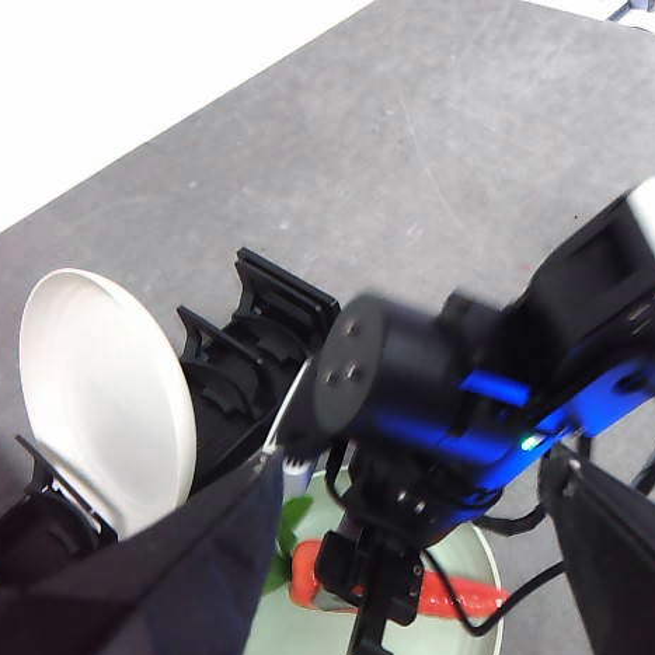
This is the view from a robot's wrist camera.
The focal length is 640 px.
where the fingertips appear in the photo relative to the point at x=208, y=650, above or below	above
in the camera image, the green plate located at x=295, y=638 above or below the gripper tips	below
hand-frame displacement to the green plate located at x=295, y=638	8 cm to the left; 27 cm down; 22 cm forward
